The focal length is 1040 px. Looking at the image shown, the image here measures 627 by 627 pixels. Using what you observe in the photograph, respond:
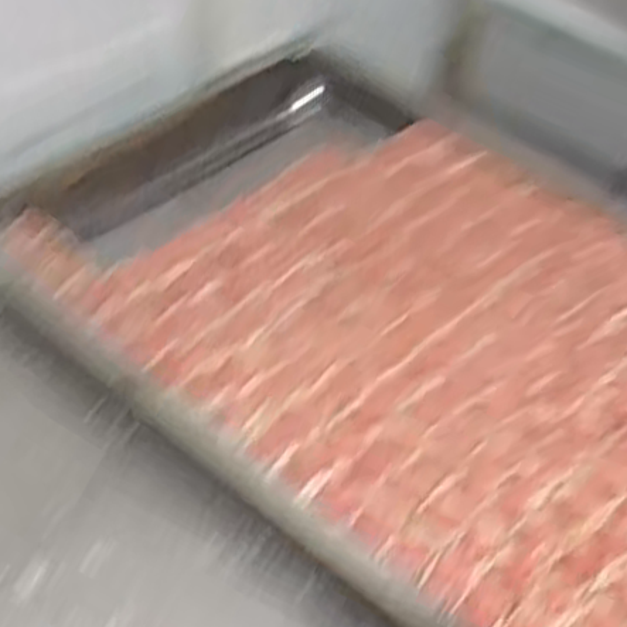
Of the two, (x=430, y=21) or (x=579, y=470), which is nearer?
(x=579, y=470)

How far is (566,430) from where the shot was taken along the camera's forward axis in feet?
2.130

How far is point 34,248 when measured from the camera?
0.737 metres

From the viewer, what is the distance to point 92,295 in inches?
28.49

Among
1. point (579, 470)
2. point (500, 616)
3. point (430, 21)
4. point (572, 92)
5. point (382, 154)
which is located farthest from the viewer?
point (430, 21)

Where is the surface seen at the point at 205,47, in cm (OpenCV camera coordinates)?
(-9.1, -22.5, 89.4)

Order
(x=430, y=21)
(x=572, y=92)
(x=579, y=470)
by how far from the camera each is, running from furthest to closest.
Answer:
(x=430, y=21)
(x=572, y=92)
(x=579, y=470)

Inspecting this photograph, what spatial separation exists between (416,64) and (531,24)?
0.409 metres

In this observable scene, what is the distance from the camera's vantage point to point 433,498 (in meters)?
0.612

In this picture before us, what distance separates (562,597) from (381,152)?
1.326ft

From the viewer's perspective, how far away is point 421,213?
800mm

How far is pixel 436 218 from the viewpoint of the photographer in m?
0.798

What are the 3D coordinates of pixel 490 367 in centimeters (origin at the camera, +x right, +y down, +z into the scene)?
(11.7, 3.6, 67.9)

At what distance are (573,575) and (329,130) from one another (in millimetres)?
490

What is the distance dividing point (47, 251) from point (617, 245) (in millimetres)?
420

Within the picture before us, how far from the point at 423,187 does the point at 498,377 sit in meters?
0.207

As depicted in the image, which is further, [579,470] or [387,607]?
[579,470]

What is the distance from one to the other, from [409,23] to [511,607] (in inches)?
36.24

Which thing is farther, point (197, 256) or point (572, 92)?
point (572, 92)

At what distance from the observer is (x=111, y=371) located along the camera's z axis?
693mm

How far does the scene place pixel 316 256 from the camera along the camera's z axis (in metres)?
0.757

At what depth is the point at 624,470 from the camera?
63.1 cm

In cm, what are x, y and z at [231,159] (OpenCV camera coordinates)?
(-7.3, -13.7, 93.7)
